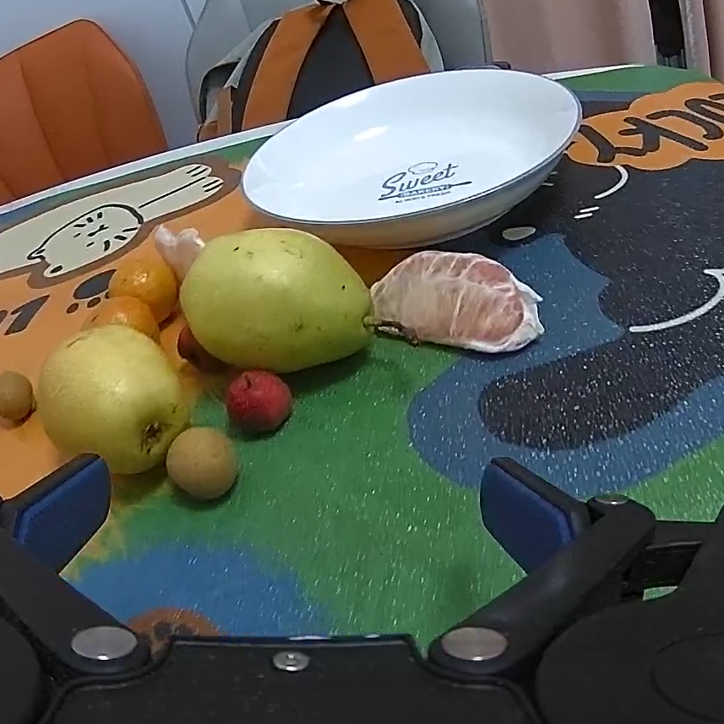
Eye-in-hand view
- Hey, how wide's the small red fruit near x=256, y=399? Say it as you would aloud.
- three centimetres
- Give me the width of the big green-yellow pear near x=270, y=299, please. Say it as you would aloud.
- eight centimetres
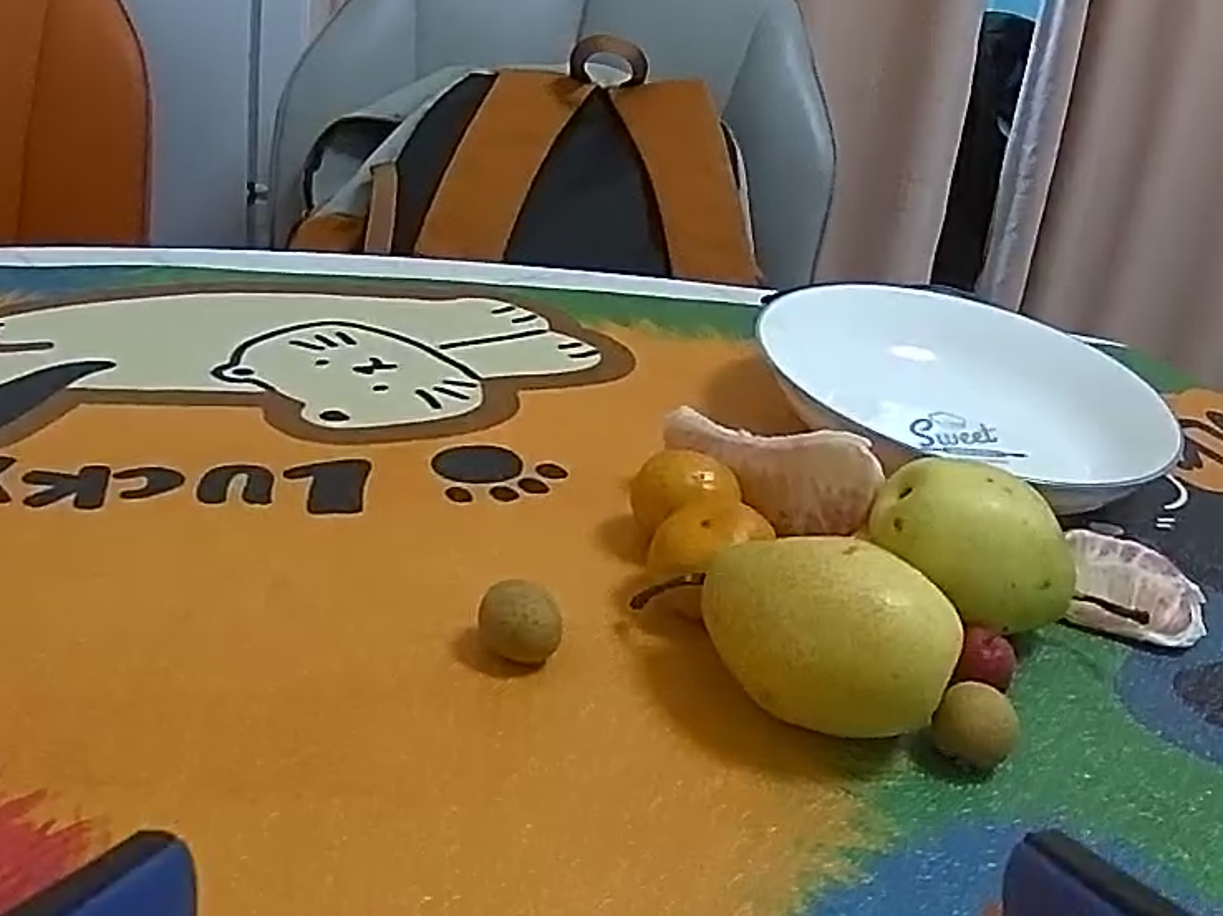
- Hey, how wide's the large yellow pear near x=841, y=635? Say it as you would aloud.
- eight centimetres
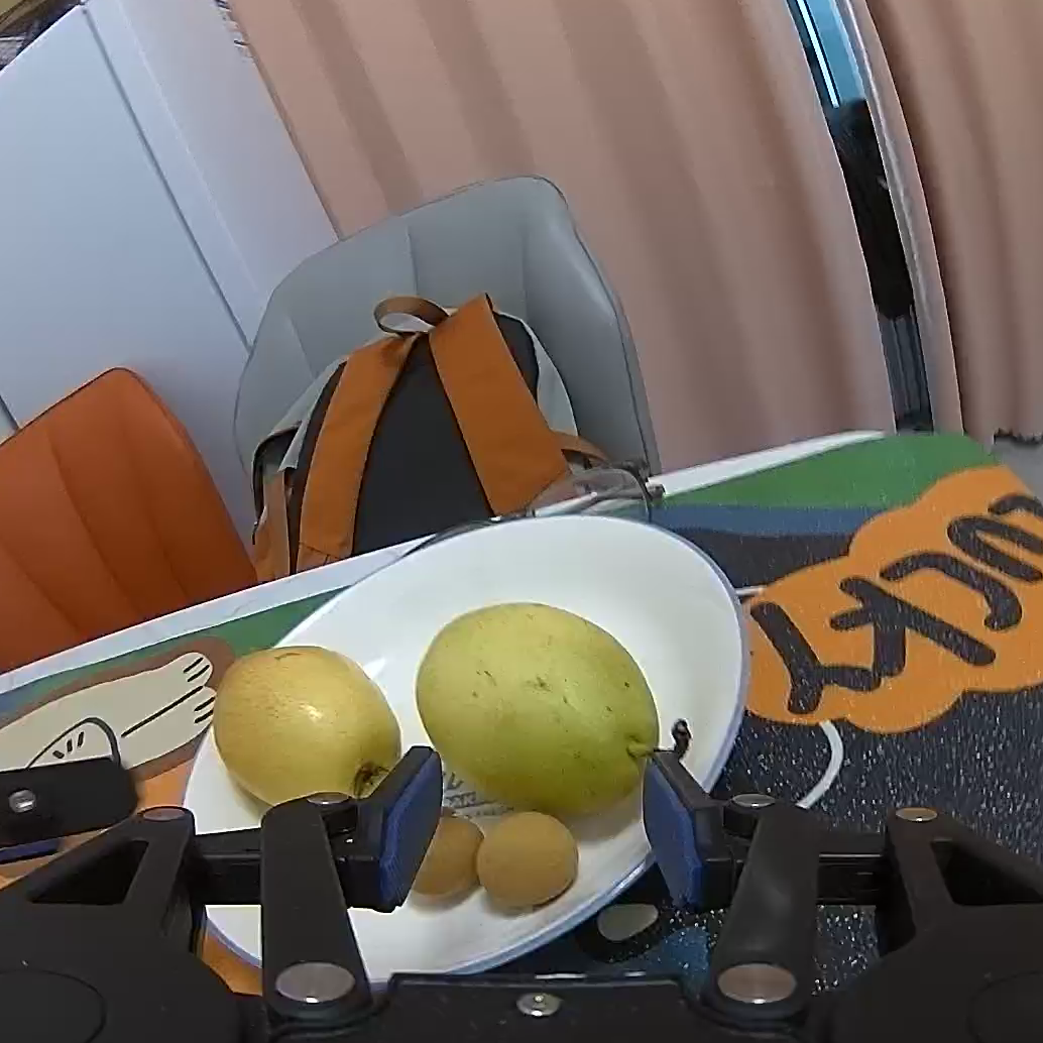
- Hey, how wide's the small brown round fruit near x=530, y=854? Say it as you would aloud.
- three centimetres
